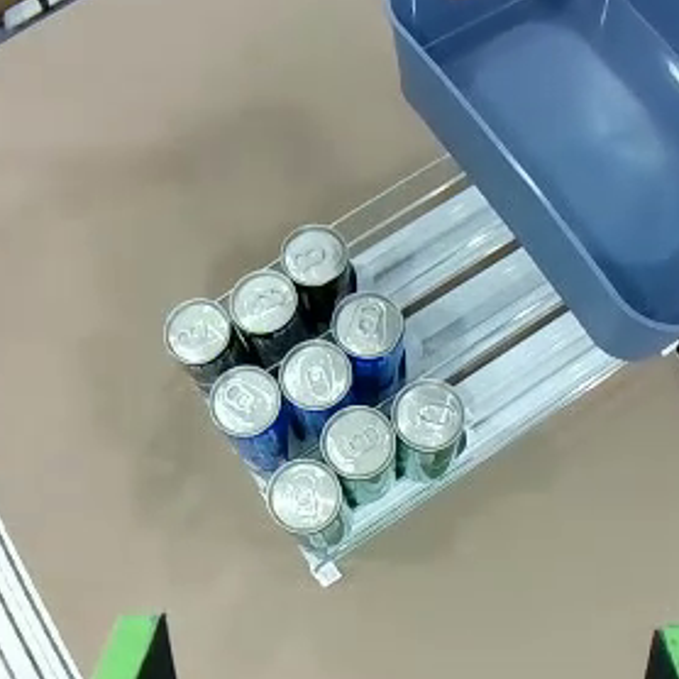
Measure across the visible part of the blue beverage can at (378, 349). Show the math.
True size ≈ 4.4 cm
Edge pixels: (343, 349), (404, 349)
Size in the image = 404 - 343 = 61 px
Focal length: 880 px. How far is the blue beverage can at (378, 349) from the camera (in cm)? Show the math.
Distance from the camera = focal length × true size / size in the image = 880 × 4.4 / 61 = 63.5 cm
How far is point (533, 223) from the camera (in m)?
0.48
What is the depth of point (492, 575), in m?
0.72
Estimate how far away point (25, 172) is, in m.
0.83
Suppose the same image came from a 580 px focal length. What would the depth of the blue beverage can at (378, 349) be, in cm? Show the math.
Distance from the camera = focal length × true size / size in the image = 580 × 4.4 / 61 = 41.8 cm
